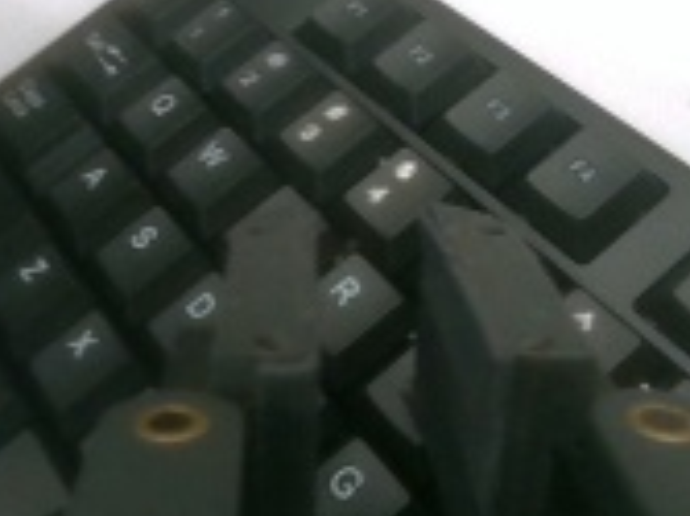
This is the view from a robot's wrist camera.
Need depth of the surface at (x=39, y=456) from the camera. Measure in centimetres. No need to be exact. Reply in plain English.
The surface at (x=39, y=456) lies at roughly 14 cm from the camera.
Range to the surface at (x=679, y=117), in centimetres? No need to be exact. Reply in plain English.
The camera sees the surface at (x=679, y=117) at a depth of 17 cm.
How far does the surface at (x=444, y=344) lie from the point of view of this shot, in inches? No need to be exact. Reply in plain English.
The surface at (x=444, y=344) is at a depth of 4 in.
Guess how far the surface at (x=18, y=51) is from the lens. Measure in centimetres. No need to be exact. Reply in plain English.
The depth of the surface at (x=18, y=51) is 22 cm.
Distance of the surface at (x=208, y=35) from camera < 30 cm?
yep
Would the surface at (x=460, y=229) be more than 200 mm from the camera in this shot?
nope
